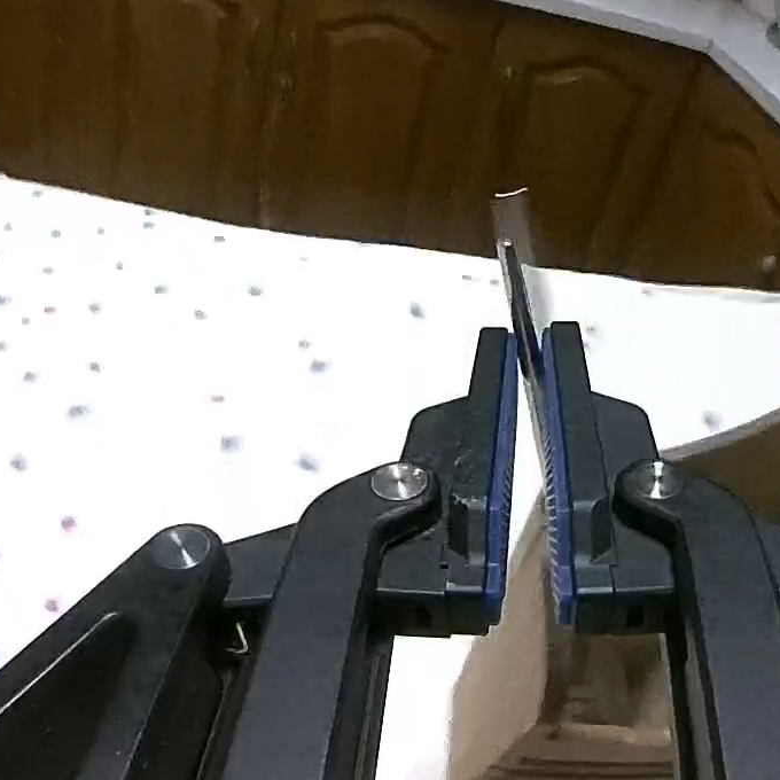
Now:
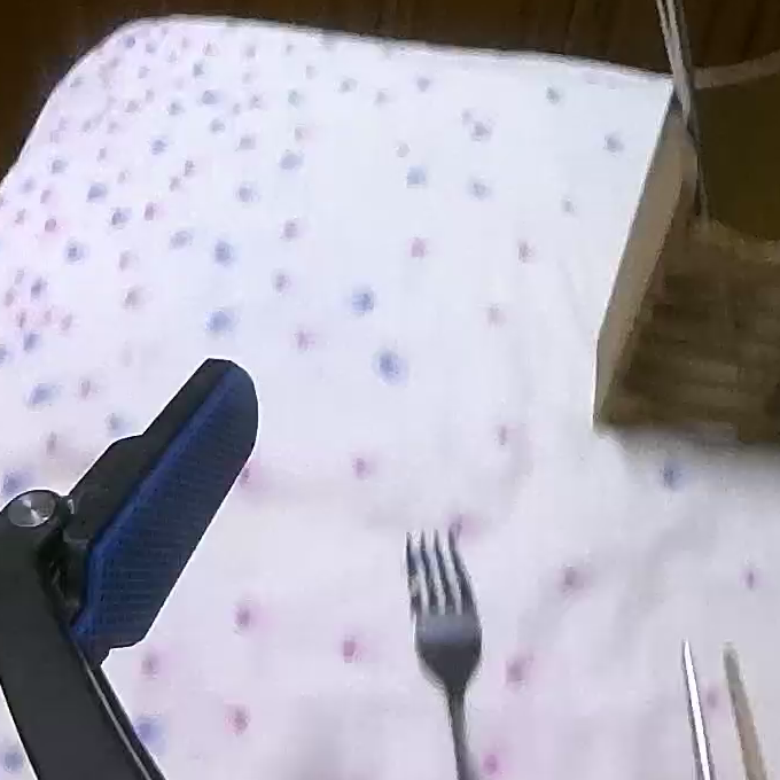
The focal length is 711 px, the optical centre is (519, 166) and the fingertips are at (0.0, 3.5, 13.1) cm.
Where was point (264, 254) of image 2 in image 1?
[34, 549]
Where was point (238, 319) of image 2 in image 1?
out of view
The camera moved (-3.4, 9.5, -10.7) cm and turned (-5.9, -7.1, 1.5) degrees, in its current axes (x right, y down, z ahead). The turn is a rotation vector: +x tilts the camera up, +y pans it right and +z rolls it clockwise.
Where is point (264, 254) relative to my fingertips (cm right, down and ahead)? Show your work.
In image 1: (34, 549)
Lens distortion: too large to triangulate
Depth ≈ 34.9 cm
Right of the camera ≈ -13.2 cm
Down from the camera ≈ 4.5 cm
Offset = (right, down, depth) − fingertips = (-13.2, 4.5, 34.9) − (0.0, 3.5, 13.1) = (-13.2, 1.0, 21.8) cm
Between the fingers? no
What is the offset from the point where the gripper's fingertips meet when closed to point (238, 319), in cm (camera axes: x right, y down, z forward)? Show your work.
In image 1: out of view, so can't triangulate
Depth ≈ 30.9 cm
Right of the camera ≈ -13.2 cm
Down from the camera ≈ 7.2 cm
Offset = (right, down, depth) − fingertips = (-13.2, 7.2, 30.9) − (0.0, 3.5, 13.1) = (-13.2, 3.7, 17.8) cm
Between the fingers? no
